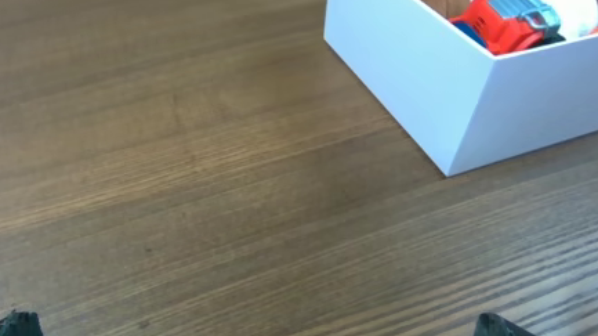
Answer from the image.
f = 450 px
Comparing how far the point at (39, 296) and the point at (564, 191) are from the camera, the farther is the point at (564, 191).
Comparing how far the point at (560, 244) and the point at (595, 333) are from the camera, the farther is the point at (560, 244).
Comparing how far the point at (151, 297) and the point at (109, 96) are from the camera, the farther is the point at (109, 96).
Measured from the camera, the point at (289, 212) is 28.6 cm away.
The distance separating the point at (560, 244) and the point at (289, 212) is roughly 16.3 cm.
